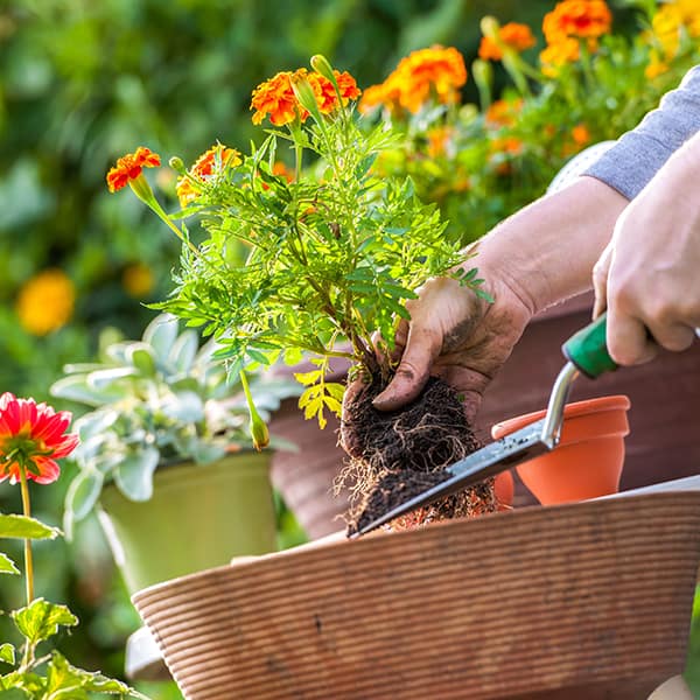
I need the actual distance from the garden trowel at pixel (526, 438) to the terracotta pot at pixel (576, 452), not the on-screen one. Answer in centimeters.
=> about 18.4 centimeters
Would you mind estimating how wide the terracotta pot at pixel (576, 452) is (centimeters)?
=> about 8.5 centimeters
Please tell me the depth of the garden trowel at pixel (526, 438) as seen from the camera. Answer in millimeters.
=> about 1102 millimeters
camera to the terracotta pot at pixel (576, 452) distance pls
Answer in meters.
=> about 1.277 meters
